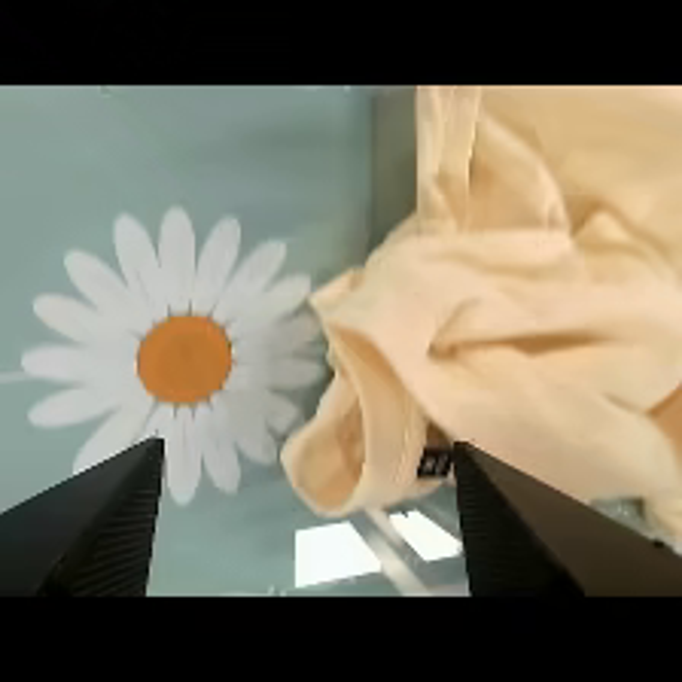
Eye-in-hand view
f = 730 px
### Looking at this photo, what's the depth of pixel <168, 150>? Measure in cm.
Approximately 27.2 cm.

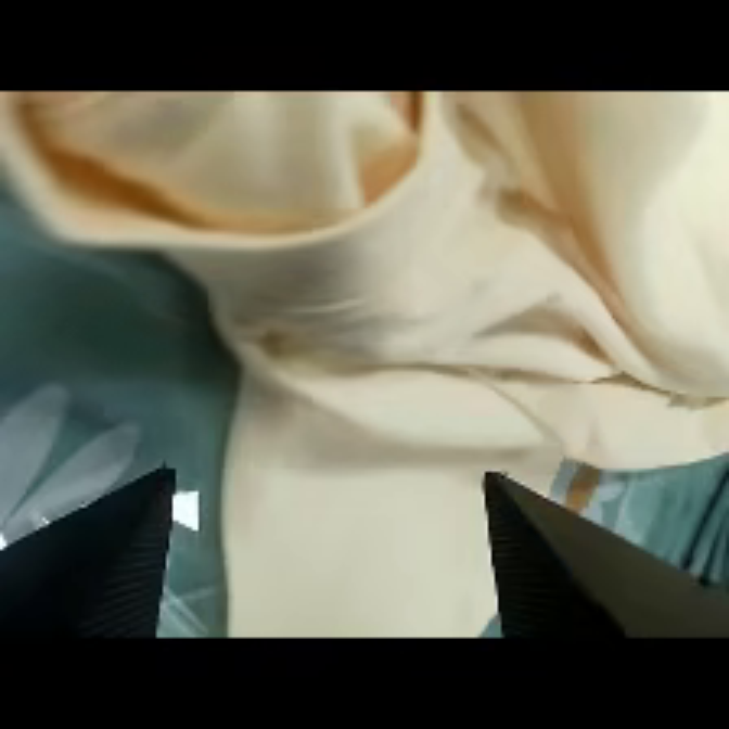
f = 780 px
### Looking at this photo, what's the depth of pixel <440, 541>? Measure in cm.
Approximately 29.5 cm.

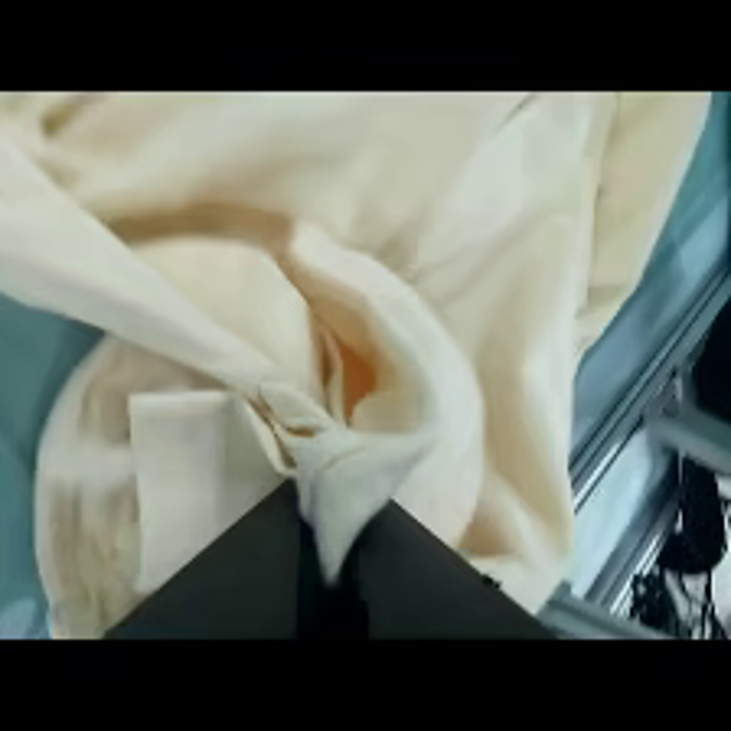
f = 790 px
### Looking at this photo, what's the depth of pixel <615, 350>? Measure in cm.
Approximately 51.0 cm.

